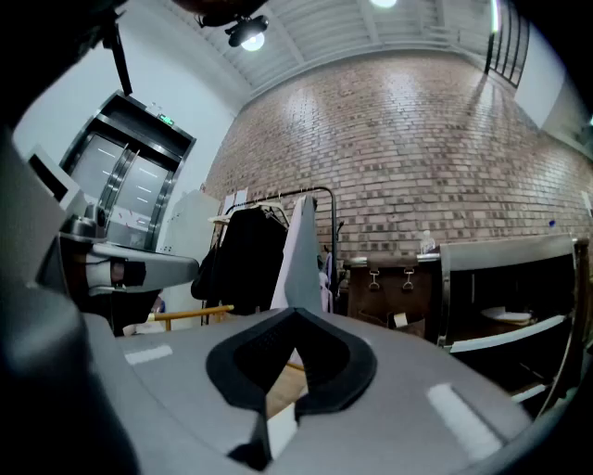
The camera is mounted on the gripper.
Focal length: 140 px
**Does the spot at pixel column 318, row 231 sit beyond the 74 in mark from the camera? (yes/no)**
no

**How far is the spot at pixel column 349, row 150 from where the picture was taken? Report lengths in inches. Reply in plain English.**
That's 42.5 in.

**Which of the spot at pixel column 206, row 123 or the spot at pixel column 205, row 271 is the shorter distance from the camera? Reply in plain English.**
The spot at pixel column 205, row 271, it seems.

